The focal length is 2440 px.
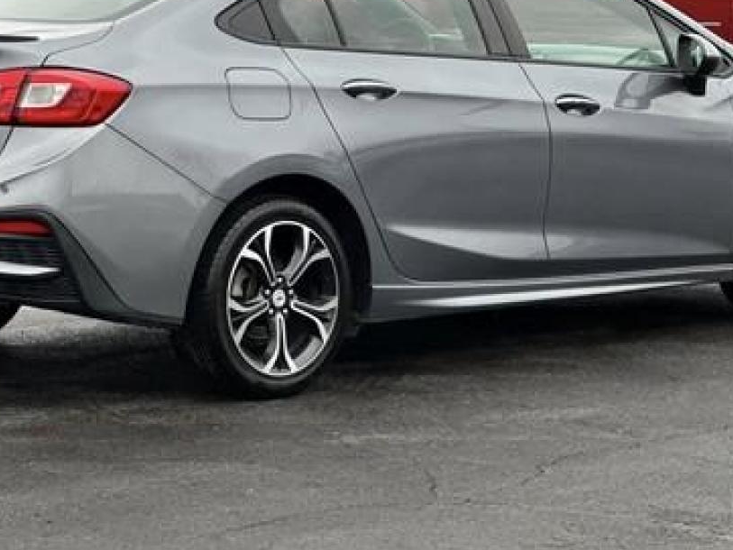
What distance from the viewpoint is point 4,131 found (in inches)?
306

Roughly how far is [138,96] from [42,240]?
565 millimetres

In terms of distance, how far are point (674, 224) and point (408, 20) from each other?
1.46 meters

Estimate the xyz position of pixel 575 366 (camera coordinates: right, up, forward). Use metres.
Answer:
(0.78, -0.34, 9.06)

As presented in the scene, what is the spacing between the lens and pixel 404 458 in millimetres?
7351

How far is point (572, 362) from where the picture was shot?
30.1 feet

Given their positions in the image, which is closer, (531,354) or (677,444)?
(677,444)

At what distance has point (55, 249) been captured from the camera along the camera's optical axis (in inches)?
304

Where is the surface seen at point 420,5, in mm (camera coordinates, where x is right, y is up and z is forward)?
(197, 980, 8863)

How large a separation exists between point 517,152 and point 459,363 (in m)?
0.83

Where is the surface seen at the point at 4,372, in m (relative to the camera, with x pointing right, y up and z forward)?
(-1.30, -0.35, 8.76)

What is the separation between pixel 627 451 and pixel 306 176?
5.01 feet

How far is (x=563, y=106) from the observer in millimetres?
9067

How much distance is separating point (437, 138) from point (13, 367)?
1758 millimetres

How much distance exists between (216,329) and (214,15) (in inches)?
42.6

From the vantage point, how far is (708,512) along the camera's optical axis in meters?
6.66

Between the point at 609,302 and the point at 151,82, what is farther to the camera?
the point at 609,302

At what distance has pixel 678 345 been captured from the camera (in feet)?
31.4

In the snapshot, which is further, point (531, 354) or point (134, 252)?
point (531, 354)

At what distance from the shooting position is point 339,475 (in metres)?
7.08

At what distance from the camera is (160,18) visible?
811cm
